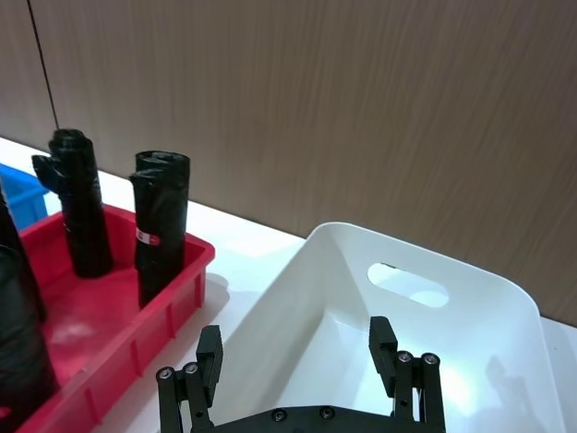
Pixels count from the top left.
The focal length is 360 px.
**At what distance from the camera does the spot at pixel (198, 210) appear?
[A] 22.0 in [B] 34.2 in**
A

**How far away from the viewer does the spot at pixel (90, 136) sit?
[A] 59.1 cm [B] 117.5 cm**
A

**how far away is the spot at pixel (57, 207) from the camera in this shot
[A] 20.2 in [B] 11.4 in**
A

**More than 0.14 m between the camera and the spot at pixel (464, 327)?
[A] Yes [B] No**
A

